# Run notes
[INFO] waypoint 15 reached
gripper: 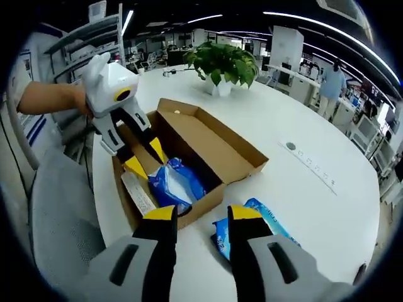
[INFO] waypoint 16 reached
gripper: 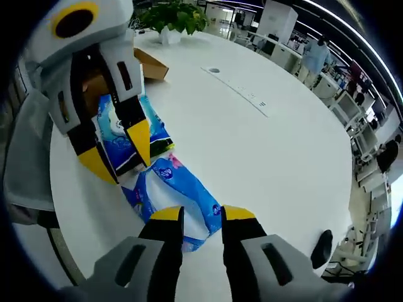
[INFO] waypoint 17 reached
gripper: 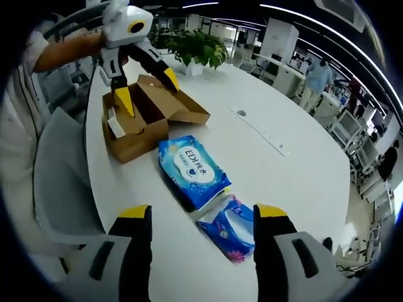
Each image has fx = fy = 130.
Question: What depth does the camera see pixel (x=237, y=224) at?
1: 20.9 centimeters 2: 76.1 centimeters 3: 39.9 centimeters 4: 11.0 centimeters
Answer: 1

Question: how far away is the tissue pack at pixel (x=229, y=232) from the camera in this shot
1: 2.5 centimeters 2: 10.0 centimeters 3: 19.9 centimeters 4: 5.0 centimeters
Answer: 3

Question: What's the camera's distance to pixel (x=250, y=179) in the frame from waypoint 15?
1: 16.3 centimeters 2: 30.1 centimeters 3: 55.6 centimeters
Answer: 2

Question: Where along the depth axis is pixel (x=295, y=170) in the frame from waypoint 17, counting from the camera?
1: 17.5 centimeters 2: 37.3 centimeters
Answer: 2

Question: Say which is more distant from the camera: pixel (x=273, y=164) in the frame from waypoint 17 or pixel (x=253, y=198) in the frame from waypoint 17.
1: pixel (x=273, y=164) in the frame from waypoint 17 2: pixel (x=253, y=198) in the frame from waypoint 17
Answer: 1

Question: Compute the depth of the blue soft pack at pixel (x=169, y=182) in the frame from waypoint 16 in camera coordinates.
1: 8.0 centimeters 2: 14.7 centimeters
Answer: 2

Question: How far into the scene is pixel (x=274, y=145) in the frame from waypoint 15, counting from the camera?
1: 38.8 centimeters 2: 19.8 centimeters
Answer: 1

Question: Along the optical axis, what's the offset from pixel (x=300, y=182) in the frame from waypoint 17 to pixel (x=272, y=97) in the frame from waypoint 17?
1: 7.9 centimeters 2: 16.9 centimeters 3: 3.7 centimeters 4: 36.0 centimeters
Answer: 4

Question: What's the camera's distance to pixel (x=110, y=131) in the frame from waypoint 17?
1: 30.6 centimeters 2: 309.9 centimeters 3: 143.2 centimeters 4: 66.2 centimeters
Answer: 1

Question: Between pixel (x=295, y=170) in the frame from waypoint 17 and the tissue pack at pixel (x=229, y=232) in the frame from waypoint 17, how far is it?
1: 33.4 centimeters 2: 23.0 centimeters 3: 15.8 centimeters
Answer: 1

